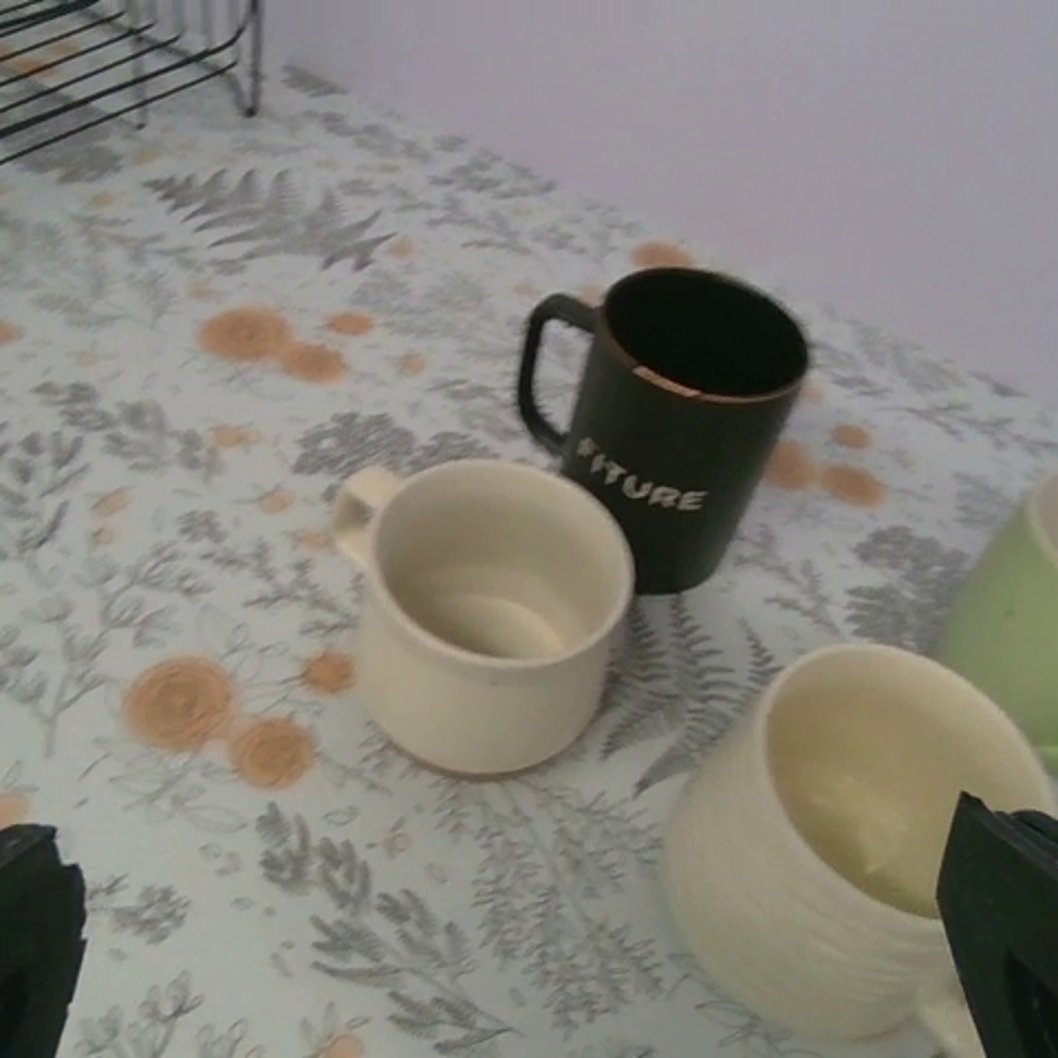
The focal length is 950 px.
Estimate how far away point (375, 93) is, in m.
0.683
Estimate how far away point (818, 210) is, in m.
0.557
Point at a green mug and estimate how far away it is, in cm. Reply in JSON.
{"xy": [1054, 600], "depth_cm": 31.8}
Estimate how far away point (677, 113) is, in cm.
57.0
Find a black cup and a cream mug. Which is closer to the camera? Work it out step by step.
Black cup: pixel (697, 362), depth ≈ 40.4 cm
Cream mug: pixel (490, 549), depth ≈ 36.3 cm
Compare the depths: 36.3 < 40.4
Closer to the camera: cream mug
